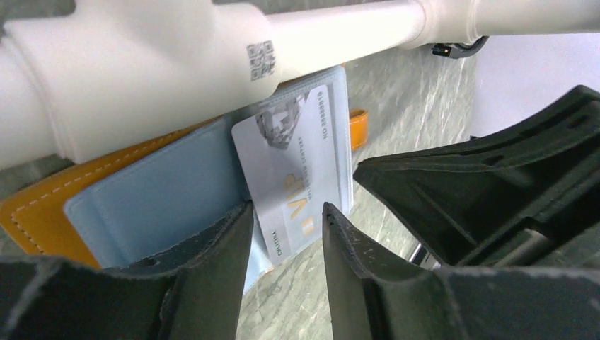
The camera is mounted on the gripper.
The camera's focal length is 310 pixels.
end effector tip to the thin credit card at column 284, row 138 distance: 34 millimetres.
